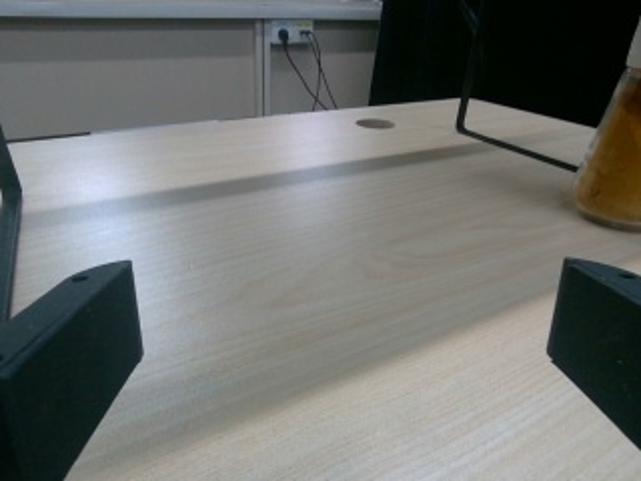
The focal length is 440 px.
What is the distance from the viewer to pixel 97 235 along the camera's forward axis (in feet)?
0.863

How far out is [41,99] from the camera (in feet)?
4.596

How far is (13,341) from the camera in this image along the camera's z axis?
60 mm

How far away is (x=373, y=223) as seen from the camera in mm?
292

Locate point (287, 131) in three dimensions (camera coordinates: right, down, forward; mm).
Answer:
(-37, -122, 487)

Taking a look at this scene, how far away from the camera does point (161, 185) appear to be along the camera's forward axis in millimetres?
334

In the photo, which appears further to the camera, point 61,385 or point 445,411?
point 445,411

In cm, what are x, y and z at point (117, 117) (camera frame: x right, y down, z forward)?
(-72.8, -44.2, 153.3)

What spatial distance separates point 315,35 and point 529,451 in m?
1.815

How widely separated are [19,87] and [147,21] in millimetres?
464

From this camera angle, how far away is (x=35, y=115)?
141.4 cm

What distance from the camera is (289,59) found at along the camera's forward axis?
171.7cm

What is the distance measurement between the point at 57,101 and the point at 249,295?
155.9 cm

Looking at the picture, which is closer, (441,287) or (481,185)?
(441,287)

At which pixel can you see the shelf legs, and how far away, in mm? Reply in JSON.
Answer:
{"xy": [1, 167], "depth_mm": 291}

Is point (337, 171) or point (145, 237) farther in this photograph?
point (337, 171)

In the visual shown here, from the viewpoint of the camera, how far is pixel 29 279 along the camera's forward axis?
0.221 metres

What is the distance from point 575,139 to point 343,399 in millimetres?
482
